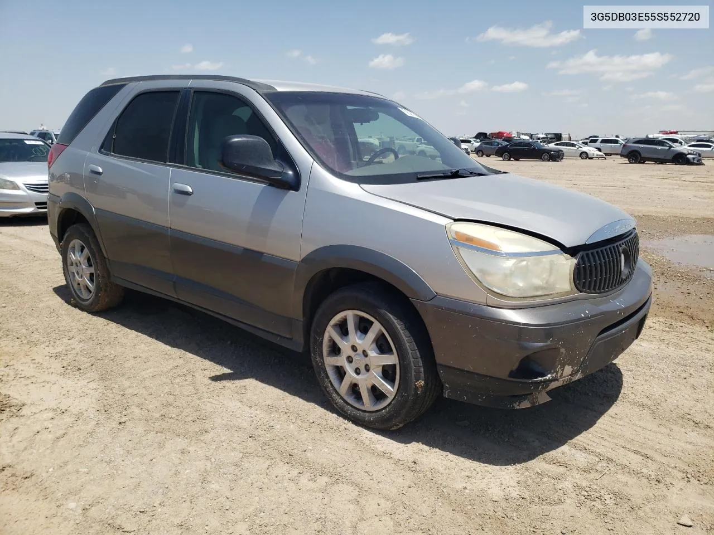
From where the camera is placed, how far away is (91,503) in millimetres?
2678

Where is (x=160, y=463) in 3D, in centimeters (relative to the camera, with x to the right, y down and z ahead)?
(-100, 100, 300)

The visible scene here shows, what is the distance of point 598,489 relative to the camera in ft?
9.23

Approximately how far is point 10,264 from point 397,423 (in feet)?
20.3

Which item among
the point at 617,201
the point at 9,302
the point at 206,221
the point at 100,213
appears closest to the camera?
the point at 206,221

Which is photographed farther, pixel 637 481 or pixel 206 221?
pixel 206 221

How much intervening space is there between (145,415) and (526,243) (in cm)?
240

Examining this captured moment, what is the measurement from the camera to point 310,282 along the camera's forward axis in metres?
3.45

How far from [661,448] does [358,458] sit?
1.63m

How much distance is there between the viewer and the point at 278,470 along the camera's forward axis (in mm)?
2959

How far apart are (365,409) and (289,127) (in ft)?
5.78

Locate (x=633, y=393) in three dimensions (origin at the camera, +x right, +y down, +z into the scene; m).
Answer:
(1.79, 0.81, 3.80)

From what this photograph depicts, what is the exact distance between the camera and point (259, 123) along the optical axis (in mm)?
3768

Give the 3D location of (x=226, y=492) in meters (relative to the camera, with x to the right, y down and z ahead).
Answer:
(-0.62, 1.06, 2.77)

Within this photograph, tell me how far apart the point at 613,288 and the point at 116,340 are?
3700mm

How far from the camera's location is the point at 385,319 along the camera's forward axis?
3088 millimetres

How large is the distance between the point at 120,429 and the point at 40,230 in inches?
308

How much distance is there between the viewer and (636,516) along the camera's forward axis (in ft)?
8.57

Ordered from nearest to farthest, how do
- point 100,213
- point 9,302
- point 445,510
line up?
point 445,510 < point 100,213 < point 9,302

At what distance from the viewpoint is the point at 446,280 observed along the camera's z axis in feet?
9.46

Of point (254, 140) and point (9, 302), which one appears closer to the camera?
point (254, 140)

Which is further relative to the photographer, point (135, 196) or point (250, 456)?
point (135, 196)

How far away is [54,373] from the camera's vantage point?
4082 mm
